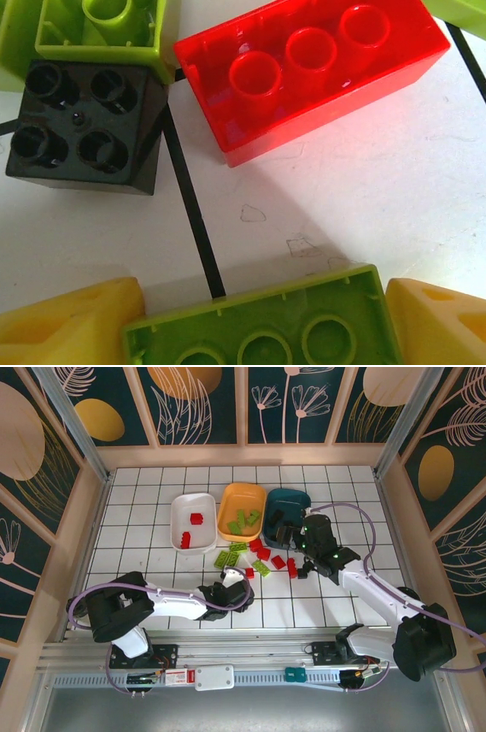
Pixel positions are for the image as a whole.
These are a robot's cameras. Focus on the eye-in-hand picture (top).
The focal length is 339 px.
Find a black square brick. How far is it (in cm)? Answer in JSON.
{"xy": [83, 129], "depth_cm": 8.4}
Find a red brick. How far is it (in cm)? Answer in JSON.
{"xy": [310, 61], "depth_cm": 8.8}
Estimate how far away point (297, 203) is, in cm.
10.0
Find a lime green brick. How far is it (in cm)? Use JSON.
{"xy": [259, 345], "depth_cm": 8.3}
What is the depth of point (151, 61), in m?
0.088
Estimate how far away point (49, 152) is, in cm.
8.0
